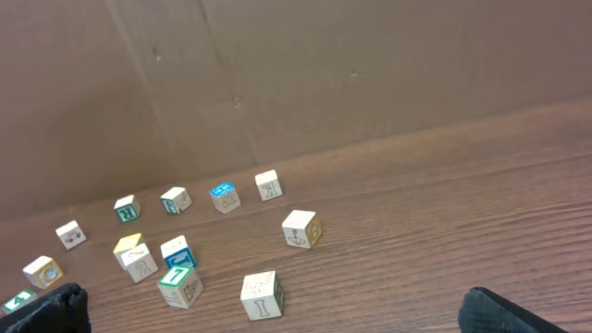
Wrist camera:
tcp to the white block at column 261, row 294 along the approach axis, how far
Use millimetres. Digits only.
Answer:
179
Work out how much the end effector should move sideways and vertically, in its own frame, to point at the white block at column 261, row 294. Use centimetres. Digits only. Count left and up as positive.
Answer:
+2, -16
